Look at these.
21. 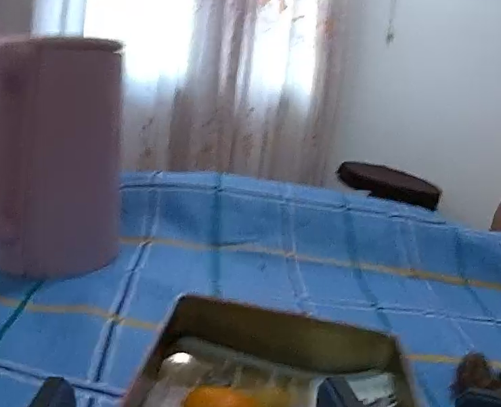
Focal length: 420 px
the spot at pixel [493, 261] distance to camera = 482 millimetres
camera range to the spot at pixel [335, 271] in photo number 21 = 433 millimetres
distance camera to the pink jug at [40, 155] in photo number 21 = 307 millimetres
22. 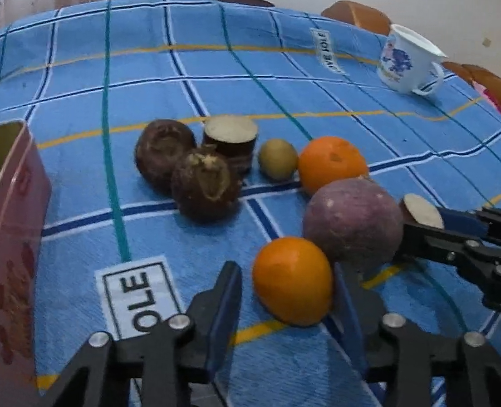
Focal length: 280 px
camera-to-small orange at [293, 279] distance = 104 millimetres
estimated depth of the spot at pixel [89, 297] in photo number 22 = 108 millimetres
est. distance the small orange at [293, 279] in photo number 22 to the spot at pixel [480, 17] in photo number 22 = 3093 millimetres
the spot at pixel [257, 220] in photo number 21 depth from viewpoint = 468 millimetres
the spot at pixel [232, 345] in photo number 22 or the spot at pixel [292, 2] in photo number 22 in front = The spot at pixel [232, 345] in photo number 22
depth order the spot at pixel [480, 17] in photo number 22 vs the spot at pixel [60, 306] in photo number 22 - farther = The spot at pixel [480, 17] in photo number 22
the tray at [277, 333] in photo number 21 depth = 260 millimetres
